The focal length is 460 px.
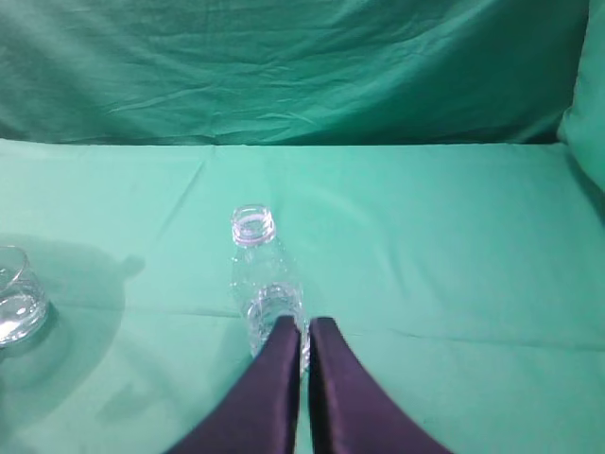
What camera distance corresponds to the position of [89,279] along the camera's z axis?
22.11 inches

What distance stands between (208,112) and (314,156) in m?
0.200

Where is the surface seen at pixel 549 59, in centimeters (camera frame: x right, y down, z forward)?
(32.0, -19.7, 61.0)

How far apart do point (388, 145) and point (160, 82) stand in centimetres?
38.2

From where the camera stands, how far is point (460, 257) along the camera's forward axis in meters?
0.505

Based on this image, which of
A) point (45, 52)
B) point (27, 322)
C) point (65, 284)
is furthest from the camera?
point (45, 52)

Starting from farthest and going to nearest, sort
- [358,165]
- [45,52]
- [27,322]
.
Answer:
[45,52] → [358,165] → [27,322]

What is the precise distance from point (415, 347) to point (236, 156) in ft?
1.416

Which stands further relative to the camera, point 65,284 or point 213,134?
point 213,134

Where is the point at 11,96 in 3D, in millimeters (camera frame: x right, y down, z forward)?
(-515, -199, 823)

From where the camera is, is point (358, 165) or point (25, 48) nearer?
point (358, 165)

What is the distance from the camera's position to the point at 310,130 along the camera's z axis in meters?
0.747

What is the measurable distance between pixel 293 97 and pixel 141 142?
0.961 feet

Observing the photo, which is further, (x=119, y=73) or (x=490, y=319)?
(x=119, y=73)

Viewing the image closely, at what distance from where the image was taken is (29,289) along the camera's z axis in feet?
1.721

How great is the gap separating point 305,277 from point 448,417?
0.205 metres

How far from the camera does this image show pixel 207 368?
444 mm

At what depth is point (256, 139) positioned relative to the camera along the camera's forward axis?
779mm

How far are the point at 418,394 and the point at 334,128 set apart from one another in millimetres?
447

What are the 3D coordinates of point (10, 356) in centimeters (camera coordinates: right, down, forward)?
(-30.8, 15.3, 49.0)

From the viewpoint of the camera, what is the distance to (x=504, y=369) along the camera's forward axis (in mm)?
400

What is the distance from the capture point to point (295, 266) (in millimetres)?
535

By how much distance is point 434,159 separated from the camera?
657 mm
